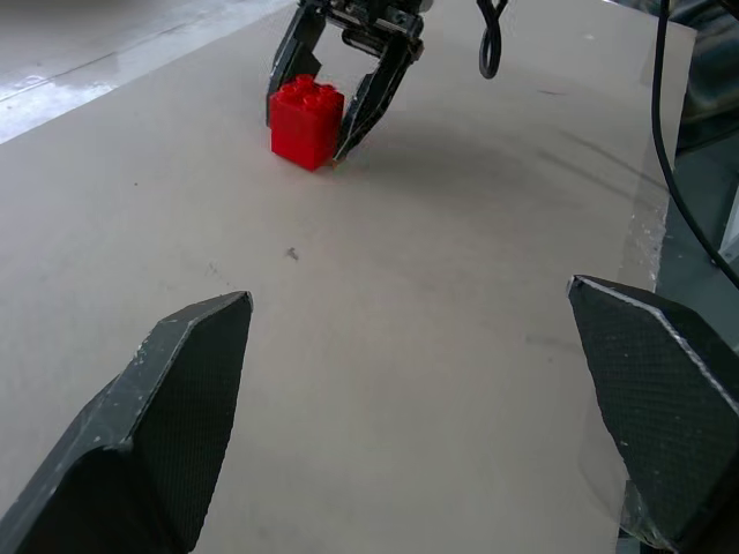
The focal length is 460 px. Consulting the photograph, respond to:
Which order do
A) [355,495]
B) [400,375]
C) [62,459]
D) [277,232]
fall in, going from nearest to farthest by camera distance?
[62,459]
[355,495]
[400,375]
[277,232]

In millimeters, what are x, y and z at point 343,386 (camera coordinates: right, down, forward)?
(-11, 44, 188)

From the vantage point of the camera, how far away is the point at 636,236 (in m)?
0.28

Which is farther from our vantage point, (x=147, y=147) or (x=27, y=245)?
(x=147, y=147)

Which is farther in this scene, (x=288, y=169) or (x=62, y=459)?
(x=288, y=169)

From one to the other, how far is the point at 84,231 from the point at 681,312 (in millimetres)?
244

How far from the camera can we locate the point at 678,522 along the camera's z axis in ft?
0.22

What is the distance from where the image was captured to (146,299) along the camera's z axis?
0.20 meters

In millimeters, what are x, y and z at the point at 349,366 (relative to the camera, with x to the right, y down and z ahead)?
(-9, 37, 194)

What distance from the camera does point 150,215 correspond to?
235 millimetres

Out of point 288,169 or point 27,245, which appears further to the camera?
point 288,169

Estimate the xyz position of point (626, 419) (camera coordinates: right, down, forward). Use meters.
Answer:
(0.046, 0.025, 0.080)

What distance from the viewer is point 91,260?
0.21 m

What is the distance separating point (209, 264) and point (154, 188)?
0.214 ft

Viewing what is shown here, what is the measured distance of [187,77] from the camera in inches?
12.56

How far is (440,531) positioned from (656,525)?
10.0 centimetres

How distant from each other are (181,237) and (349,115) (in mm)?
118

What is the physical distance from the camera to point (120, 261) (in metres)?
0.21

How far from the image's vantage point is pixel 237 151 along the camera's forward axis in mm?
275

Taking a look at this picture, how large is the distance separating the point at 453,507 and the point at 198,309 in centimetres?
12.6

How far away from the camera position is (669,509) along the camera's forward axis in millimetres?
68

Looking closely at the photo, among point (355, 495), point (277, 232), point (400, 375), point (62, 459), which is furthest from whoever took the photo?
point (277, 232)

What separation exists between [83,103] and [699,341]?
1.121ft
